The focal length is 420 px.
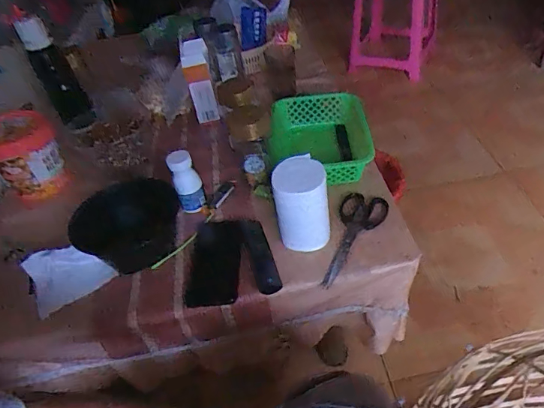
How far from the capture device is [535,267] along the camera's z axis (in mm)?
1057

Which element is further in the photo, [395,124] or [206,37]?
[395,124]

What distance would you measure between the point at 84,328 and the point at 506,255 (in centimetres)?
102.1

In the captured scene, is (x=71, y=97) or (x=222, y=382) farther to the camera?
(x=71, y=97)

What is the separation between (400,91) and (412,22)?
309 millimetres

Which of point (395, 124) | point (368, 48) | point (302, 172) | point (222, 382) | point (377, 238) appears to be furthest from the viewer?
point (368, 48)

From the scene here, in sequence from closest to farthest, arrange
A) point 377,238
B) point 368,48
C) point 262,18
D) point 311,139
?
1. point 377,238
2. point 311,139
3. point 262,18
4. point 368,48

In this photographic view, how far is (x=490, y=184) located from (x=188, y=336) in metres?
1.01

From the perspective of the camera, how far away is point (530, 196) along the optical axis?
3.794ft

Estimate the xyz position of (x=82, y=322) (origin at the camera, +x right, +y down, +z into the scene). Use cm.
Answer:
(-27.7, 17.4, 63.6)

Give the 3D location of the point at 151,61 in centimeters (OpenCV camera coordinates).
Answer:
(-28.5, -33.8, 101.3)

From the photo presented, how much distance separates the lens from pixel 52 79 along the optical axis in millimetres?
921

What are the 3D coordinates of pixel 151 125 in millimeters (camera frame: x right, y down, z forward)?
(-257, -169, 919)

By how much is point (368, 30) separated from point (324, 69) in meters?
0.97

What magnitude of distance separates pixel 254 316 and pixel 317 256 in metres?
0.13

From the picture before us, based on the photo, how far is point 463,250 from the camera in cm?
112.9

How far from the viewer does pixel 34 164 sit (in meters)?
0.82

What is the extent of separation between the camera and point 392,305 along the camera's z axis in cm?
65.5

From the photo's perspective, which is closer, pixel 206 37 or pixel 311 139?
pixel 311 139

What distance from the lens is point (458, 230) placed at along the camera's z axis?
1167mm

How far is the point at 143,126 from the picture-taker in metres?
0.90

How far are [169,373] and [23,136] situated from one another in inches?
20.20

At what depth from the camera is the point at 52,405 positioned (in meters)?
0.33
